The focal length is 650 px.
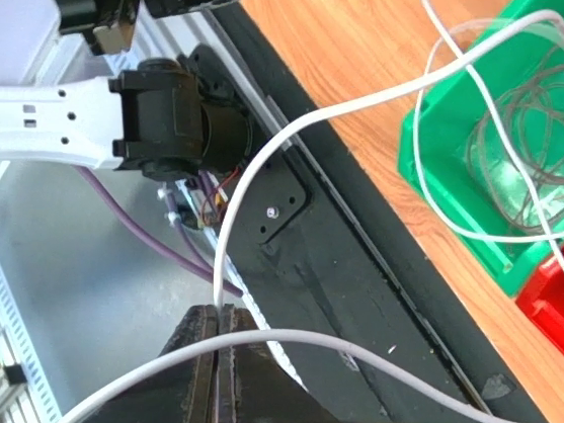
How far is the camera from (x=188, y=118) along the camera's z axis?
504 millimetres

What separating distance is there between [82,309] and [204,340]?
69.0cm

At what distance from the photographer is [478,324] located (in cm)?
48.1

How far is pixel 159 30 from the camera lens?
26.74 inches

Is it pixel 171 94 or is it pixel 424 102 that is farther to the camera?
pixel 171 94

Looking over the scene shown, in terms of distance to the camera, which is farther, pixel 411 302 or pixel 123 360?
pixel 123 360

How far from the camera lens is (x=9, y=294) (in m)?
0.857

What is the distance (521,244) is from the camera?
0.434 metres

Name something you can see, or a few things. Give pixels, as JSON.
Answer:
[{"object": "white cable", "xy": [352, 349]}]

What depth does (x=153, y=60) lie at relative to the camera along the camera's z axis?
1.650 feet

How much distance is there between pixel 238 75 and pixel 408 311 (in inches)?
10.54

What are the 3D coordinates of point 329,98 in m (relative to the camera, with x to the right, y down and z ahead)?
(0.038, -0.094, 0.557)

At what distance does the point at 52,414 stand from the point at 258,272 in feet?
1.287

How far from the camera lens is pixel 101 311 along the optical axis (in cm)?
73.6

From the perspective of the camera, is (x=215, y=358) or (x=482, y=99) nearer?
(x=215, y=358)

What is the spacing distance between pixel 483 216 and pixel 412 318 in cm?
10.7

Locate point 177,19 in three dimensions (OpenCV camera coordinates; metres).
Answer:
(-0.107, -0.195, 0.665)

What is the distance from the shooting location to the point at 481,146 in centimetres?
47.7
